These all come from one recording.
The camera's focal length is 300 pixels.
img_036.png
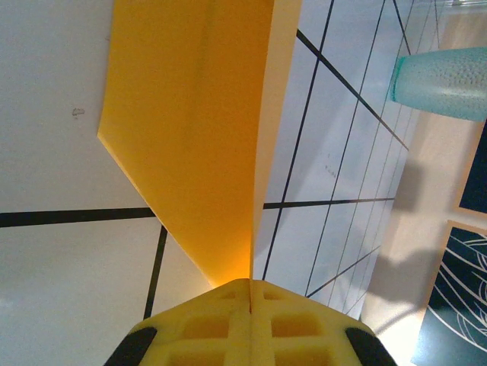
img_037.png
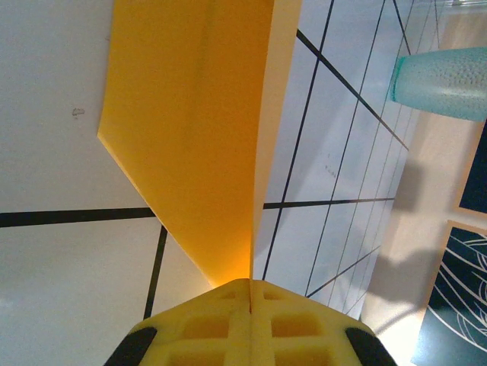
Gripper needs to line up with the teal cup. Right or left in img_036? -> right
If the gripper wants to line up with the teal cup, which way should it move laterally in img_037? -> right
